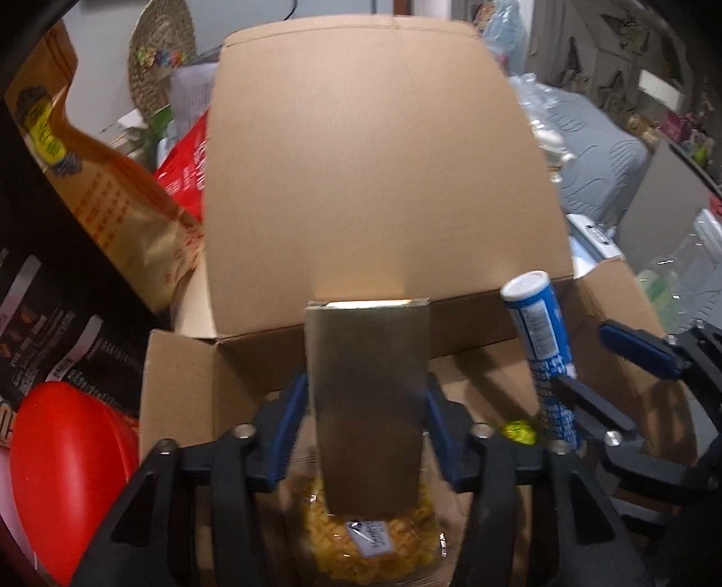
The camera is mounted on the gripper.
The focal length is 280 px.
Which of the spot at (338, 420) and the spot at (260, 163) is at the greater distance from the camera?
I think the spot at (260, 163).
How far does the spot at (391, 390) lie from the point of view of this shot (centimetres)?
9.8 cm, roughly.
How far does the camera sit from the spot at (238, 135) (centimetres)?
The camera is 12.6 cm from the spot at (238, 135).
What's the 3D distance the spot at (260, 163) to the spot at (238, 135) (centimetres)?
I get 2.7 cm.
